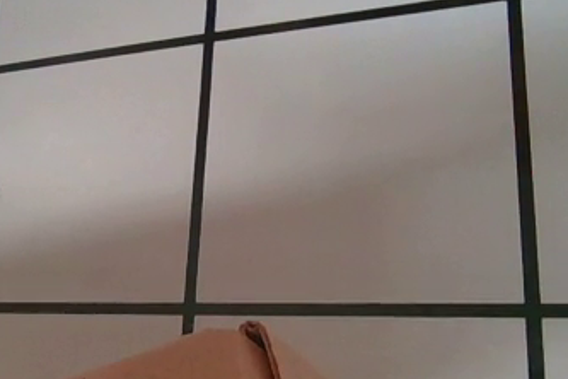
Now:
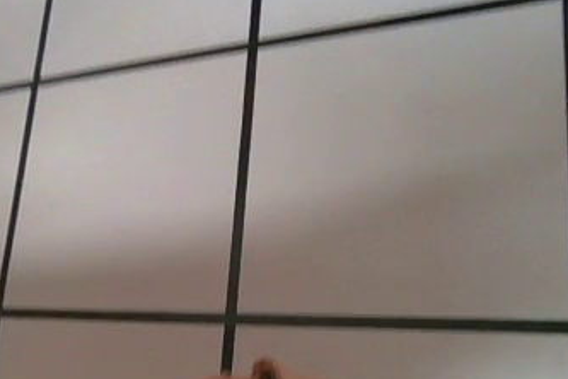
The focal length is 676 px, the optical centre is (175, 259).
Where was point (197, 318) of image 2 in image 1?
[154, 308]
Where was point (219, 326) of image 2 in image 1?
[177, 317]
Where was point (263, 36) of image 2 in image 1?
[219, 29]
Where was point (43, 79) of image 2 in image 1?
out of view
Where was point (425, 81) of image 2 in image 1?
[379, 74]
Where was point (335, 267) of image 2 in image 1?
[293, 255]
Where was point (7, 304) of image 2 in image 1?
out of view
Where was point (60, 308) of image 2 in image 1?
[10, 300]
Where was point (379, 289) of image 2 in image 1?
[337, 276]
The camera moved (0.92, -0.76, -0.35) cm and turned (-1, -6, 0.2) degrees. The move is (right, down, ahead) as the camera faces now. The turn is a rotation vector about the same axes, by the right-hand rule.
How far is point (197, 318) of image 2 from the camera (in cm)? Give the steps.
In image 1: (154, 308)
Lens distortion: small
Without the rotation = (154, 308) rotated by (1, 6, -0.2) degrees = (225, 296)
Parallax in x = 225 - 197 = 28 px
Pixels from centre = 225 - 175 = 50 px
Depth = (focal length * move right - pixels from centre * move ahead) / parallax = (676 * 0.92 - 50 * (-0.35)) / 28 = (621.92 - (-17.5)) / 28 = 639.42 / 28 = 22.8 cm
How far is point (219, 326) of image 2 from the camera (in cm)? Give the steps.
In image 1: (177, 317)
Lens distortion: small
Without the rotation = (177, 317) rotated by (1, 6, -0.2) degrees = (248, 305)
Parallax in x = 248 - 219 = 29 px
Pixels from centre = 248 - 175 = 73 px
Depth = (focal length * move right - pixels from centre * move ahead) / parallax = (676 * 0.92 - 73 * (-0.35)) / 29 = (621.92 - (-25.55)) / 29 = 647.47 / 29 = 22.3 cm
